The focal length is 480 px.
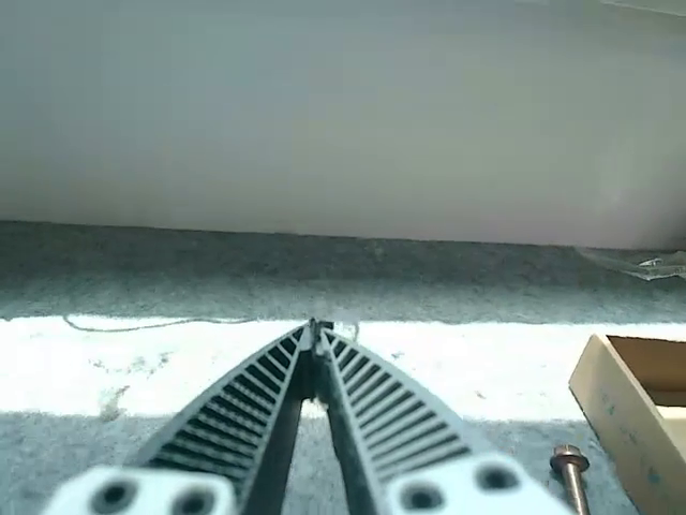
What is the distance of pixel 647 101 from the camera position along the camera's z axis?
463mm

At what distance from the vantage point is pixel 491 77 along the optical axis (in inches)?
17.09

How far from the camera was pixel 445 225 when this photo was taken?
1.661 feet

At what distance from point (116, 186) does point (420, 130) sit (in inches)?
11.16

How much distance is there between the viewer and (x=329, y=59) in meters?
0.409

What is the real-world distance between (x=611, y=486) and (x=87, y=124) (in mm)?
461

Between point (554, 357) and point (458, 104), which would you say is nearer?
point (554, 357)

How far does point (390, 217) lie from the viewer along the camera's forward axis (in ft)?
1.618

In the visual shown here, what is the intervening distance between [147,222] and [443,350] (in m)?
0.298

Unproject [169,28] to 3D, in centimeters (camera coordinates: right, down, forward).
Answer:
(-13.6, -17.9, 38.1)

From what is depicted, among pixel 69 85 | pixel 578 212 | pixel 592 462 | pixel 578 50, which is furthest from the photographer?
pixel 578 212

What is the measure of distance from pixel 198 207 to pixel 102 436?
24.3 centimetres

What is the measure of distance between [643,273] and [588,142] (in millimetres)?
148

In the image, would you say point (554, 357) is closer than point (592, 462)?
No

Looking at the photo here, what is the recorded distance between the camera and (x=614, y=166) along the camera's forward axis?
49.5cm

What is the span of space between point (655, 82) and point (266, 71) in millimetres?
361

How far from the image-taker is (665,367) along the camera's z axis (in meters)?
0.337

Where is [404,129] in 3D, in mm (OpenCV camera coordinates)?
(57, -117, 448)

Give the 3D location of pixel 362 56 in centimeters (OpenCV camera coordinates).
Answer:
(1.7, -16.9, 41.2)

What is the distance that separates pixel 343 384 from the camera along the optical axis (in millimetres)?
98

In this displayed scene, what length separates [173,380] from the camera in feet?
1.006

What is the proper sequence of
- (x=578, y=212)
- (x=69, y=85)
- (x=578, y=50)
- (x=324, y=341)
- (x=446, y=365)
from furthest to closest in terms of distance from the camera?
(x=578, y=212)
(x=578, y=50)
(x=69, y=85)
(x=446, y=365)
(x=324, y=341)

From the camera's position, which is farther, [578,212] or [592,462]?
[578,212]
